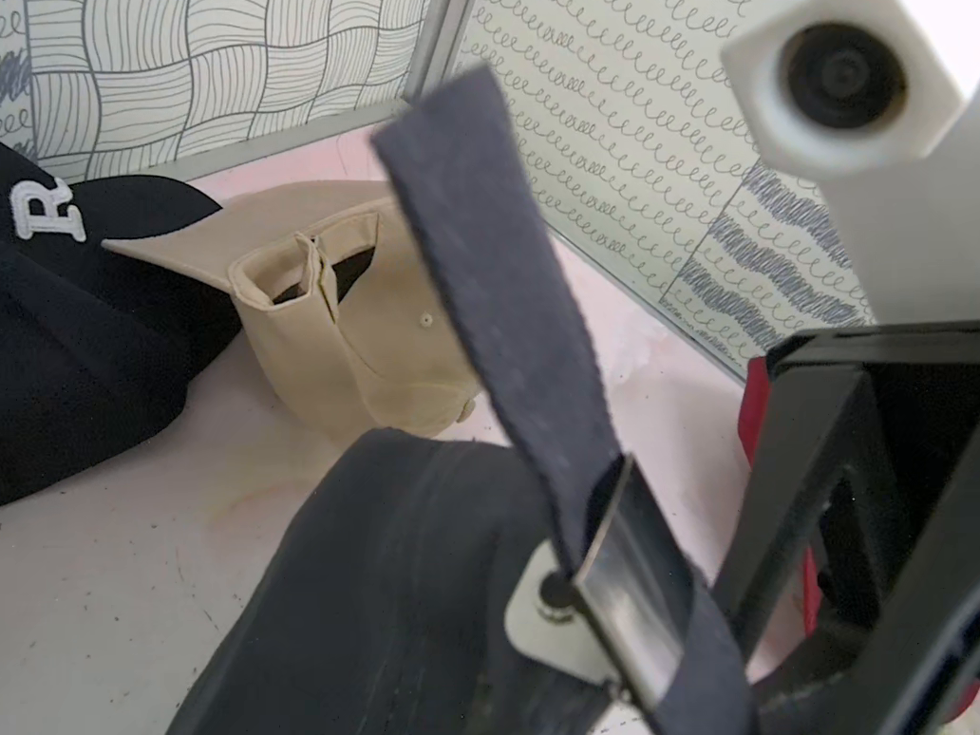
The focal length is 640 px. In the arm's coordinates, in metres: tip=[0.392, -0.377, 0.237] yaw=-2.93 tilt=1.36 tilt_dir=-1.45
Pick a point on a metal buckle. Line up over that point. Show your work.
Metal buckle: pixel (627, 572)
Spot straight below the gripper: (521, 689)
Offset right in the image ≈ -0.002 m
Offset up in the image ≈ -0.003 m
Image right, in the arm's axes = (cos(yaw), sin(yaw)) = (cos(-2.93), sin(-2.93)) = (-0.978, -0.210)
Image up, in the arm's axes = (-sin(yaw), cos(yaw)) = (0.210, -0.978)
Move = offset right * image right + offset up * image up = -0.002 * (-0.978, -0.210) + (-0.003) * (0.210, -0.978) = (0.001, 0.003) m
Goal = tip + move = (0.392, -0.377) + (0.001, 0.003) = (0.393, -0.374) m
Length of the move = sqrt(0.001^2 + 0.003^2) = 0.003 m
Lined up already (within 0.02 m)? 0.003 < 0.02, so yes
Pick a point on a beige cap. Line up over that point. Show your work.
Beige cap: pixel (332, 306)
Spot straight below the gripper: (521, 689)
Offset right in the image ≈ -0.049 m
Offset up in the image ≈ 0.174 m
Image right, in the arm's axes = (cos(yaw), sin(yaw)) = (cos(-2.93), sin(-2.93)) = (-0.978, -0.210)
Image up, in the arm's axes = (-sin(yaw), cos(yaw)) = (0.210, -0.978)
Move = offset right * image right + offset up * image up = -0.049 * (-0.978, -0.210) + 0.174 * (0.210, -0.978) = (0.084, -0.160) m
Goal = tip + move = (0.392, -0.377) + (0.084, -0.160) = (0.476, -0.537) m
Length of the move = sqrt(0.084^2 + (-0.160)^2) = 0.181 m
Lined up already (within 0.02 m)? 0.181 >= 0.02, so no
